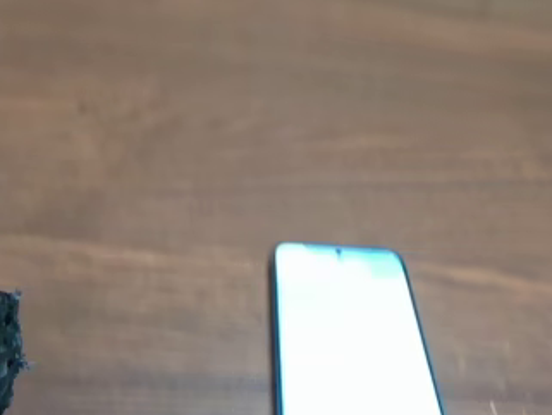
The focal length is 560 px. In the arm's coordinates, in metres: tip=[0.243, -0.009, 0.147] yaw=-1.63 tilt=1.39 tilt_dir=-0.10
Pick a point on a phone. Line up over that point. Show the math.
Phone: pixel (355, 384)
Spot straight below the gripper: below the picture
Error right in the picture: about 0.061 m
Error up in the picture: about 0.075 m
Picture right, in the arm's axes = (cos(yaw), sin(yaw)) = (cos(-1.63), sin(-1.63)) = (-0.059, -0.998)
Picture up, in the arm's axes = (-sin(yaw), cos(yaw)) = (0.998, -0.059)
Move = error right * picture right + error up * picture up = 0.061 * (-0.059, -0.998) + 0.075 * (0.998, -0.059) = (0.071, -0.065) m
Target = tip + move = (0.243, -0.009) + (0.071, -0.065) = (0.314, -0.074) m
Distance to move = sqrt(0.071^2 + (-0.065)^2) = 0.096 m
Lined up before moving (within 0.02 m)? 0.096 >= 0.02, so no
